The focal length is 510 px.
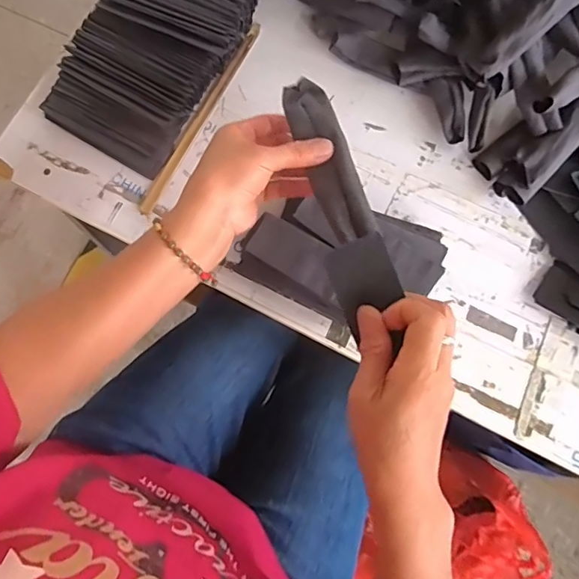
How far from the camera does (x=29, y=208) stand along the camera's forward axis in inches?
50.24

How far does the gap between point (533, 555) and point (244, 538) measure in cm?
79.6

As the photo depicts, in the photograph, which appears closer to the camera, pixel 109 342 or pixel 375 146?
pixel 109 342

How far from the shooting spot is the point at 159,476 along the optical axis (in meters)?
0.427

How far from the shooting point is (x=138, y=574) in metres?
0.303

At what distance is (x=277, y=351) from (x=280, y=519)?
0.576ft

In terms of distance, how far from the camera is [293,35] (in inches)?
23.18

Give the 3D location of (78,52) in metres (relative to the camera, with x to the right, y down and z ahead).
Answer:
(-0.238, -0.267, 0.519)

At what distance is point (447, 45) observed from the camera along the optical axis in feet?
1.762

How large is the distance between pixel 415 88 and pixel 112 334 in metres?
0.437

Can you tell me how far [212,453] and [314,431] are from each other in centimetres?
11.7

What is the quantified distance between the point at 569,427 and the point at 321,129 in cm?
38.0

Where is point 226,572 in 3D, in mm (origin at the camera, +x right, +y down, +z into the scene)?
(-45, 186, 375)

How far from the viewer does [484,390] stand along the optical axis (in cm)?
55.3

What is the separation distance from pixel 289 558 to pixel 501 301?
333mm

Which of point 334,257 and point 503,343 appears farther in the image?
point 503,343

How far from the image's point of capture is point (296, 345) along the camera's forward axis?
2.150 ft

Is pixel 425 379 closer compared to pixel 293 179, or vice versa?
pixel 425 379

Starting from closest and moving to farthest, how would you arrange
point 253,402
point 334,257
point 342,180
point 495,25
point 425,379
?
point 425,379 < point 334,257 < point 342,180 < point 495,25 < point 253,402

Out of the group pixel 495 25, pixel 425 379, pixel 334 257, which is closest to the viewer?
pixel 425 379

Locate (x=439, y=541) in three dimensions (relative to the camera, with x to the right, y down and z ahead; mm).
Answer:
(91, 155, 367)

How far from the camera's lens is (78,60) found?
0.520 metres

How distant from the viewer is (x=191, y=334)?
2.059ft
